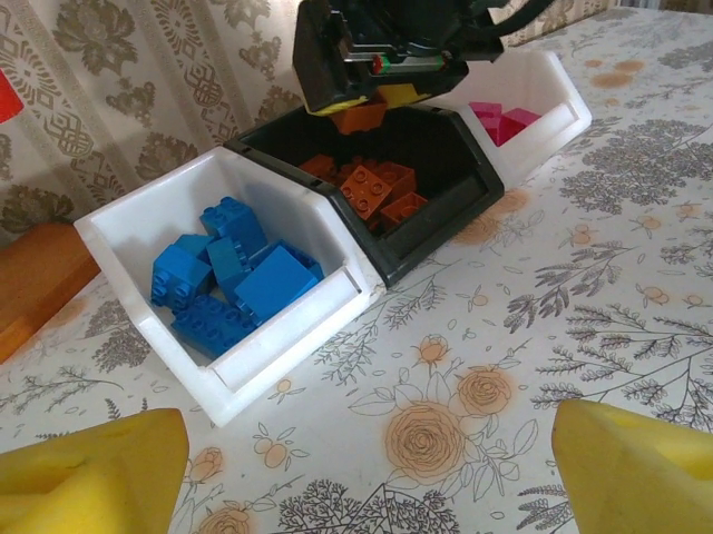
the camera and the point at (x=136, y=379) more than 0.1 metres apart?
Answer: Yep
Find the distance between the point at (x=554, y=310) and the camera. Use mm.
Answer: Approximately 259 millimetres
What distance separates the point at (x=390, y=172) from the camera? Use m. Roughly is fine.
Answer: Approximately 0.36 metres
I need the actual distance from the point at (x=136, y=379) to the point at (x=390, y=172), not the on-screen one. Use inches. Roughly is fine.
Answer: Approximately 10 inches
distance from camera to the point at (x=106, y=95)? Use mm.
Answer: Approximately 420 millimetres
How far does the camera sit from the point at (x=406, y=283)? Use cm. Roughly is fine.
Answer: Approximately 30 centimetres
